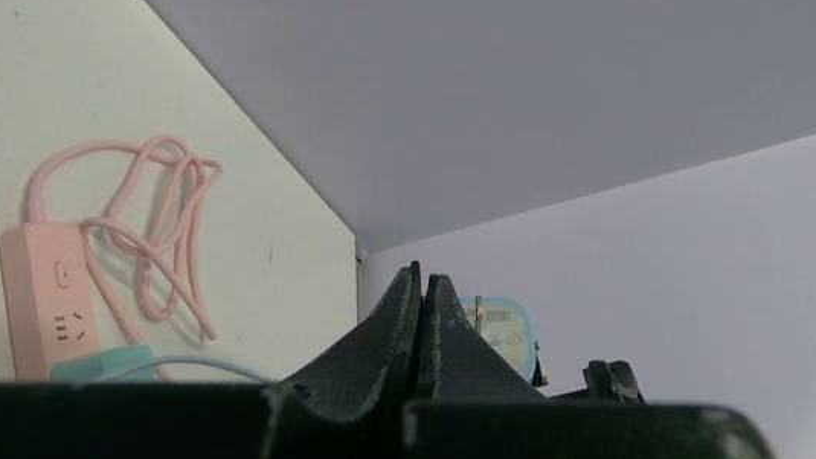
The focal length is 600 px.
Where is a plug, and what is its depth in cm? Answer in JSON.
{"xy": [43, 255], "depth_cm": 39.6}
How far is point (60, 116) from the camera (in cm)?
47.2
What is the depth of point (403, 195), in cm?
94.9
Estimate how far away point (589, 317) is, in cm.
90.4
